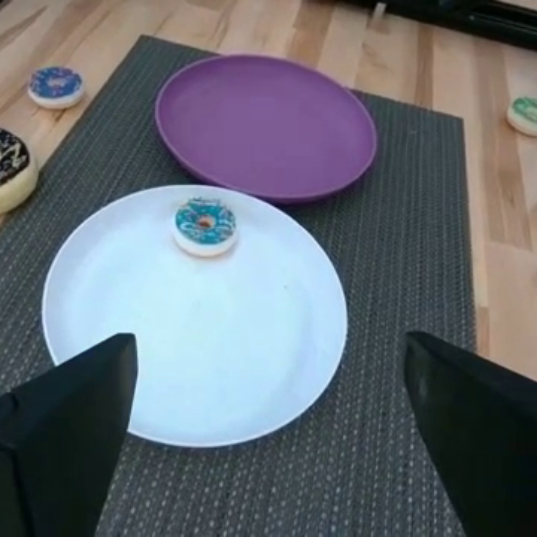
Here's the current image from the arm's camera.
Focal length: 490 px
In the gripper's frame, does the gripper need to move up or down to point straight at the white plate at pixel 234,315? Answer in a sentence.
For pointing at the white plate at pixel 234,315, the required vertical shift in the gripper frame is down.
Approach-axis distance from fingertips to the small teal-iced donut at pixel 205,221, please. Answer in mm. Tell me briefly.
Something like 251 millimetres.
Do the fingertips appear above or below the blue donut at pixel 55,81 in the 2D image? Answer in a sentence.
In the 2D image, the fingertips are below the blue donut at pixel 55,81.
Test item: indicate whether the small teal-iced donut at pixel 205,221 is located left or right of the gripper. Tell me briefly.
Going by the photo, left.
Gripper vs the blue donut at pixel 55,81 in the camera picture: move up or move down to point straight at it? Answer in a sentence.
Shift up, then it points at the blue donut at pixel 55,81.
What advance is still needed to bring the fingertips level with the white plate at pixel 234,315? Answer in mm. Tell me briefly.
Approx. 205 millimetres.
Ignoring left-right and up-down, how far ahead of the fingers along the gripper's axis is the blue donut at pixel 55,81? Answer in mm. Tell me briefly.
About 377 millimetres.
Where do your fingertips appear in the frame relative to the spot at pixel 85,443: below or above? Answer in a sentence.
The fingertips appear above the spot at pixel 85,443 in the frame.
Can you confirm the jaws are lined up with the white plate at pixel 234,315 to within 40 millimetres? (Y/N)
N.
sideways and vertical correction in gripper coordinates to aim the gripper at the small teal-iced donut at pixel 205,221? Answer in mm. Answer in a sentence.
In the gripper's own frame, pointing the fingers straight at the small teal-iced donut at pixel 205,221 calls for a shift of 30 millimetres to the left and 30 millimetres down.
